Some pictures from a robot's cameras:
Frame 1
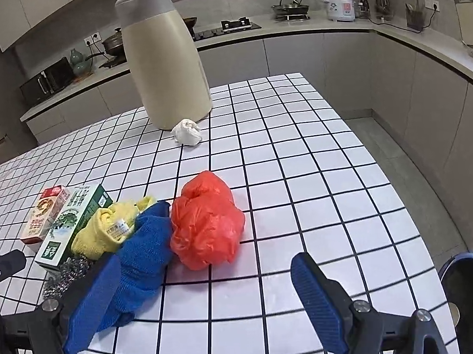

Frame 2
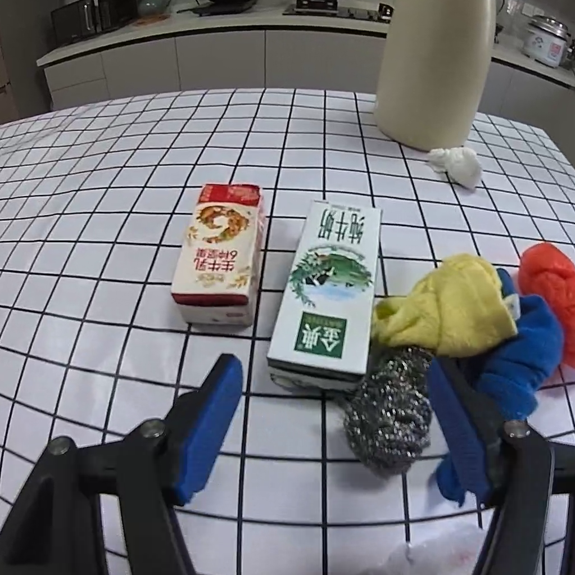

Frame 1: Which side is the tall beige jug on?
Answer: Left.
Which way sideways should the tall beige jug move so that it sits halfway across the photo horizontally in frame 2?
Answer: Left.
